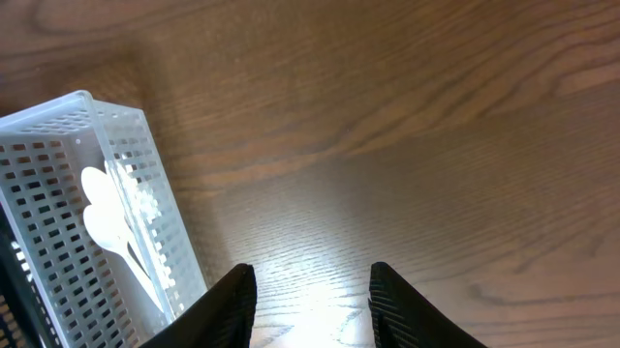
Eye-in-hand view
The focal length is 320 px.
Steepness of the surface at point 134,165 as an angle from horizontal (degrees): 84
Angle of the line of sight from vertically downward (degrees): 10
